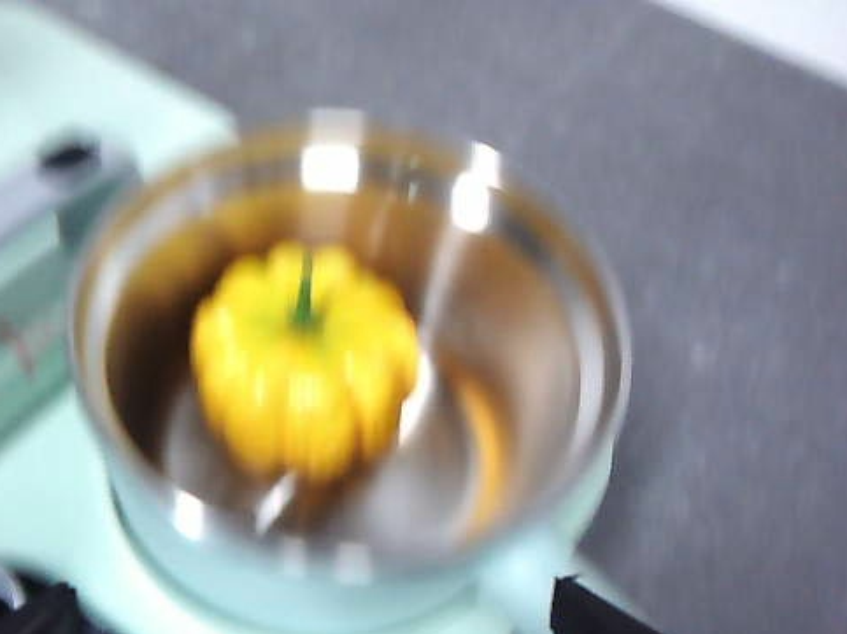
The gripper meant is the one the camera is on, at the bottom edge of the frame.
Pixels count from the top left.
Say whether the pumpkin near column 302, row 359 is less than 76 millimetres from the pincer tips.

no

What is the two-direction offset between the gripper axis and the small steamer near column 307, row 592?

left: 2 millimetres and down: 43 millimetres

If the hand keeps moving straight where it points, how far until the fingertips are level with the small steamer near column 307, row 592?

approximately 69 millimetres

